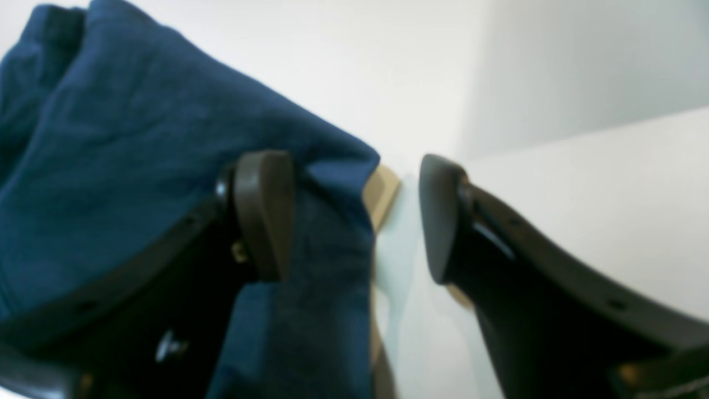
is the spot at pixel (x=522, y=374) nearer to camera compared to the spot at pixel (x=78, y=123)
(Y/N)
Y.

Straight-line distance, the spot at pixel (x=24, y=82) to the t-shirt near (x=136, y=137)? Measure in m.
~0.047 metres.

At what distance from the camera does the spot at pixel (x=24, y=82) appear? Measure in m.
~0.109 metres.

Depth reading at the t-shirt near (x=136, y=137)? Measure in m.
~0.109 metres.

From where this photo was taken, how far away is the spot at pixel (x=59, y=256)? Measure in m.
~0.104 metres.

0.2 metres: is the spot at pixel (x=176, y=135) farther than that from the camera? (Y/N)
N.

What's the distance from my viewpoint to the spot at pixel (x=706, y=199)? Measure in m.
~0.120 metres.

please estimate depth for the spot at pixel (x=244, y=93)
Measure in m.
~0.108 metres.

